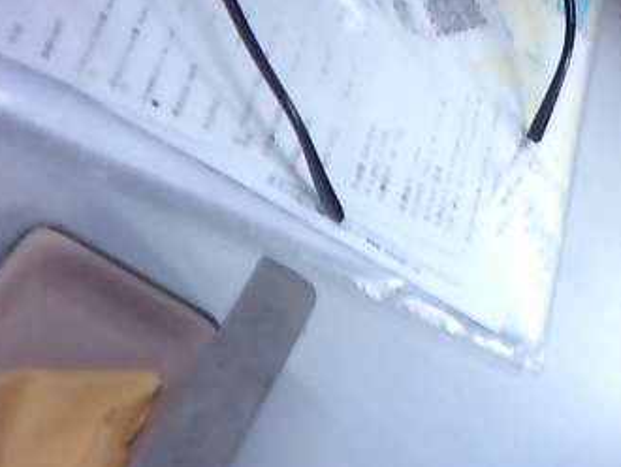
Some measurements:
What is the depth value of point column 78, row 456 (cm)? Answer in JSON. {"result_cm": 24.9}
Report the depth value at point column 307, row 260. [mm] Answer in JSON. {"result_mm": 297}
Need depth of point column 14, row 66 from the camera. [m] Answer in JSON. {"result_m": 0.274}
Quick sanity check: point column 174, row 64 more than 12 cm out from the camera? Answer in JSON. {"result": true}
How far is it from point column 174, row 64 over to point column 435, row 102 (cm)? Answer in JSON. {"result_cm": 10.0}
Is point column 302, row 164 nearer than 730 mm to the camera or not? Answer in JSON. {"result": true}
